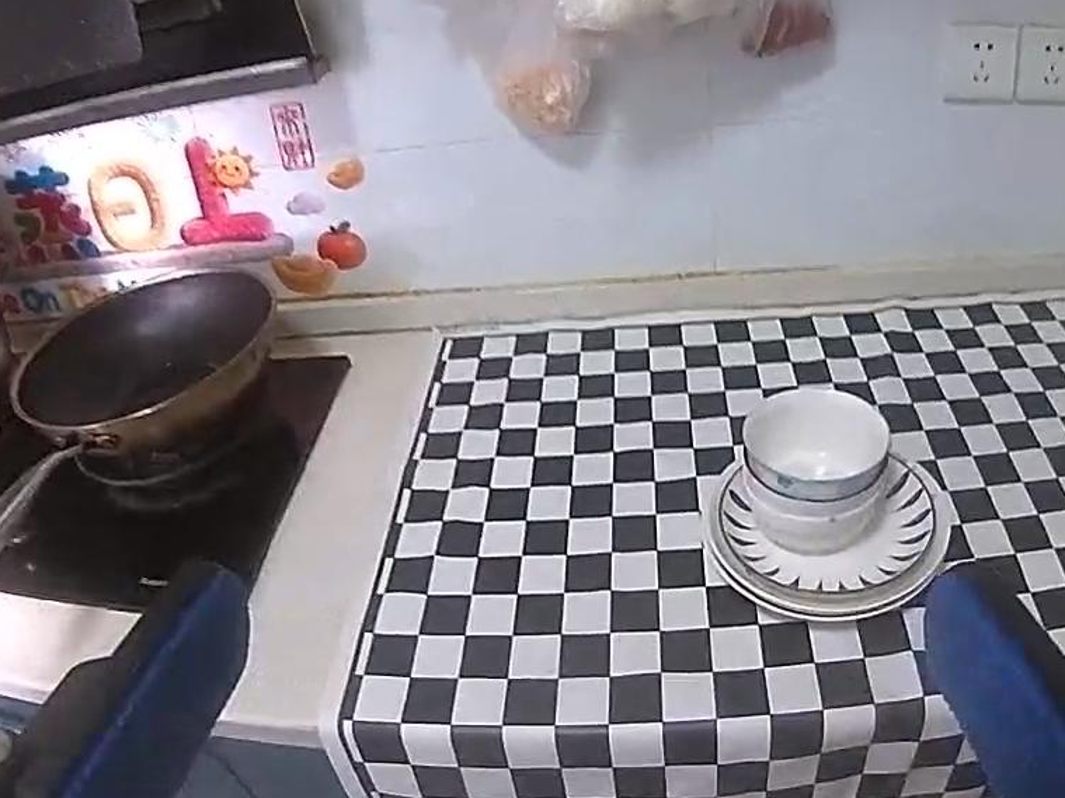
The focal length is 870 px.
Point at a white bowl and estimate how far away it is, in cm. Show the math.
Position in the image: (813, 443)
Edges: (742, 444), (887, 444)
Size in pixels = 887 - 742 = 145 px
True size ≈ 11.0 cm
Distance = focal length × true size / size in pixels = 870 × 11.0 / 145 = 66.0 cm
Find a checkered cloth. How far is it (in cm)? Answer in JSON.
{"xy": [571, 715], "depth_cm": 57.7}
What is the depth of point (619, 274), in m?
1.01
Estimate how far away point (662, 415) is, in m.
0.86
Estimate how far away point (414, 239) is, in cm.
99.8
